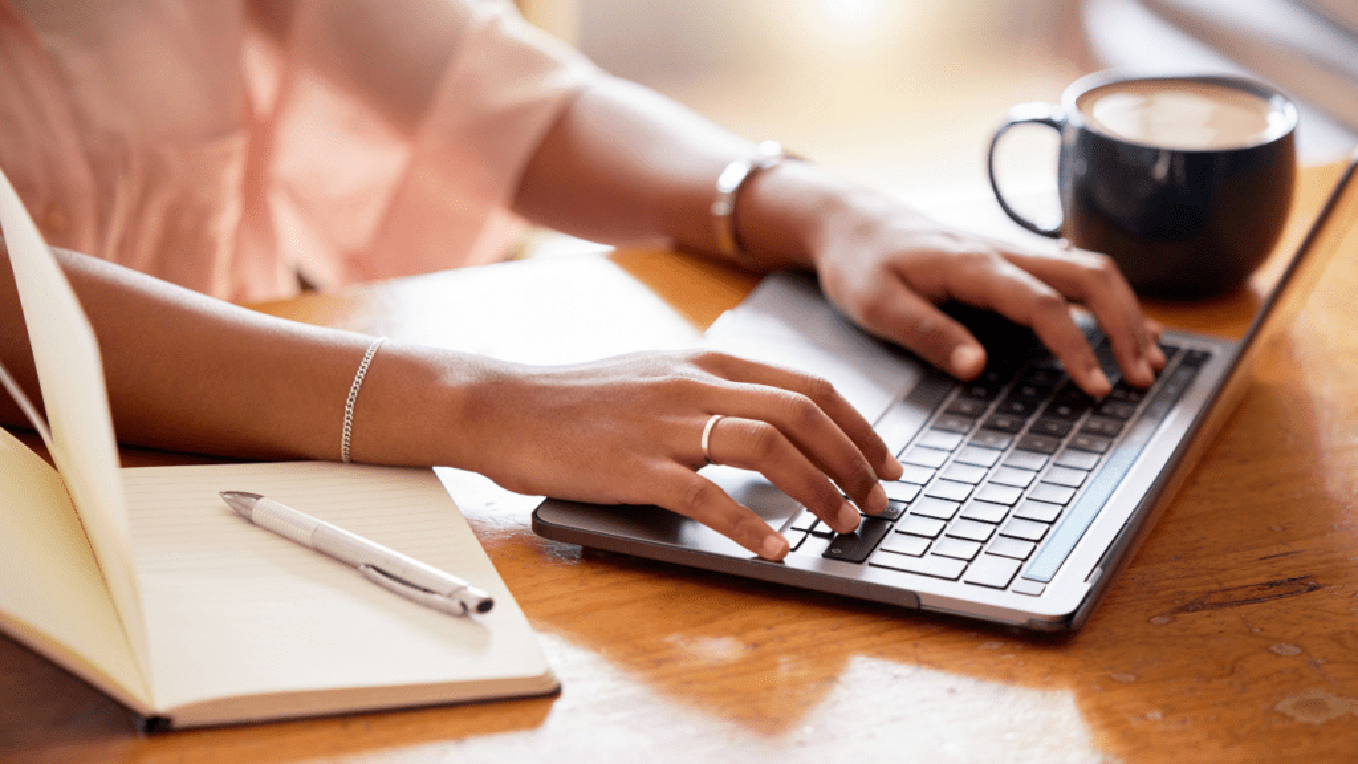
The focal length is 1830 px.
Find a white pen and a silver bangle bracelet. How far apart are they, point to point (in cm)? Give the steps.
White pen: at (362, 556), depth ≈ 60.4 cm
Silver bangle bracelet: at (732, 195), depth ≈ 88.3 cm
Difference across the image ≈ 19.7 cm
Depth difference = 88.3 - 60.4 = 27.9 cm
Total distance = √(difference across the image² + depth difference²) = √(19.7² + 27.9²) = 34.2 cm
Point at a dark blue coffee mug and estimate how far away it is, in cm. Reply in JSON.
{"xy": [1169, 175], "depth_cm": 81.2}
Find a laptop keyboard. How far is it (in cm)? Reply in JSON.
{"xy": [1008, 472], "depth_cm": 67.3}
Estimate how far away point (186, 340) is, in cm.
68.8
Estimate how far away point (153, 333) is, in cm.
68.8
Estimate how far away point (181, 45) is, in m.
0.919
